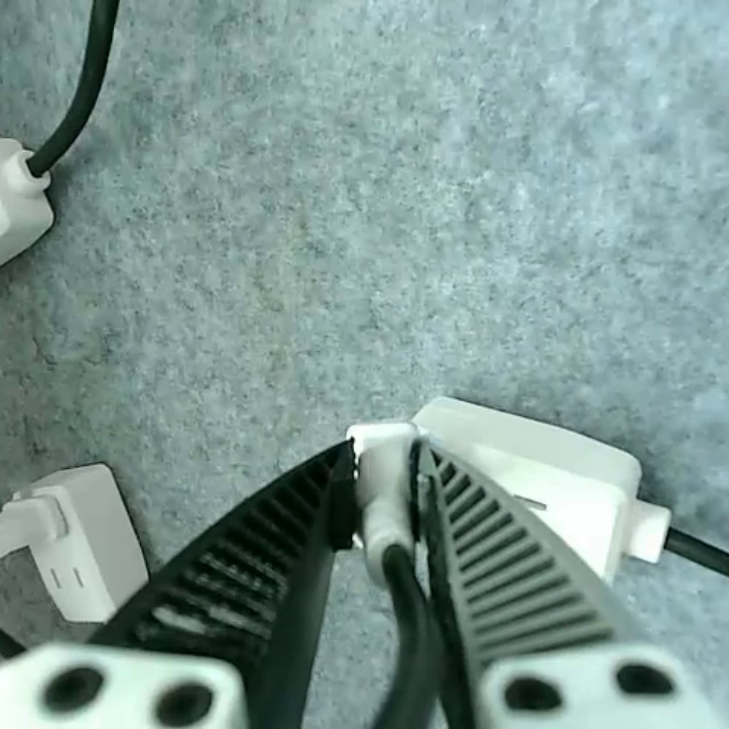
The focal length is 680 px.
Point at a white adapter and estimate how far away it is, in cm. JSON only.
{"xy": [573, 479], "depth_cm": 13.3}
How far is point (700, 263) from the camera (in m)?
0.13
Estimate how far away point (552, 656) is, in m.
0.08
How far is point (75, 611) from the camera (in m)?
0.23
